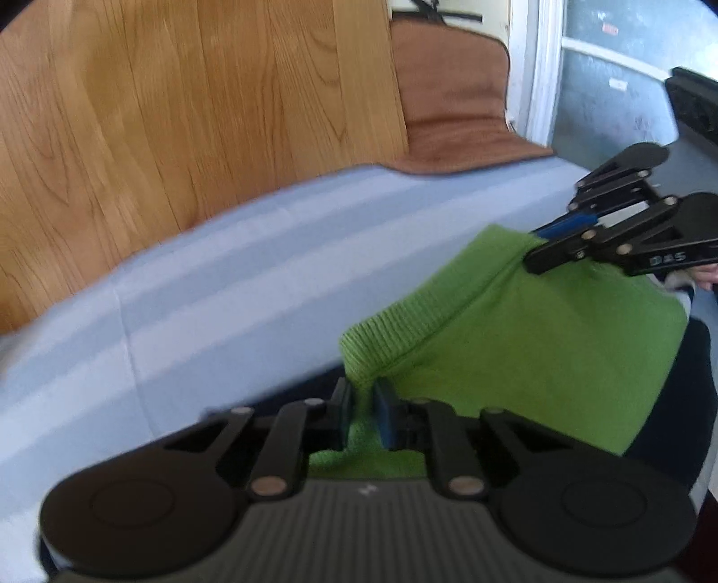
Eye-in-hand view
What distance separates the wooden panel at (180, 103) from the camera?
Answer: 28.9 centimeters.
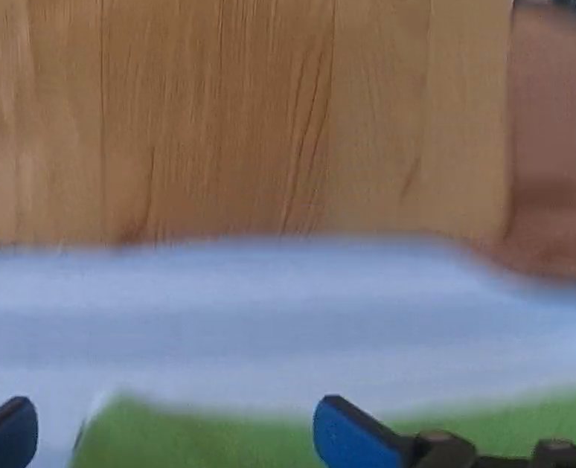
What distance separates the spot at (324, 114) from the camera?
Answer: 42.3 centimeters.
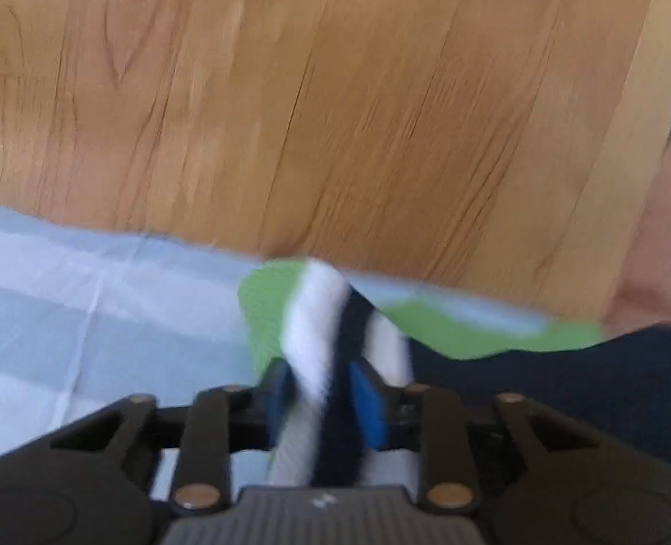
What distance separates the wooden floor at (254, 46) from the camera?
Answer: 24.2 centimeters.
